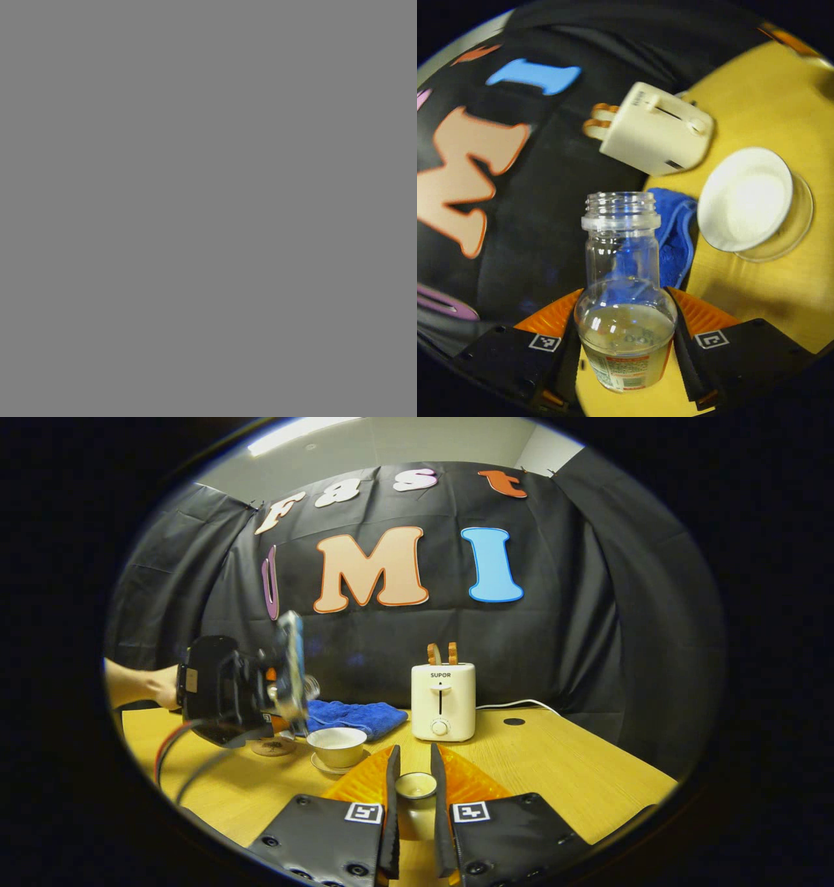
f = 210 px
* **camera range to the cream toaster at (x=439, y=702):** 37.2 centimetres
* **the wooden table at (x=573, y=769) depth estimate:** 20.2 centimetres
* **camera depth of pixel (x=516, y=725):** 44.6 centimetres
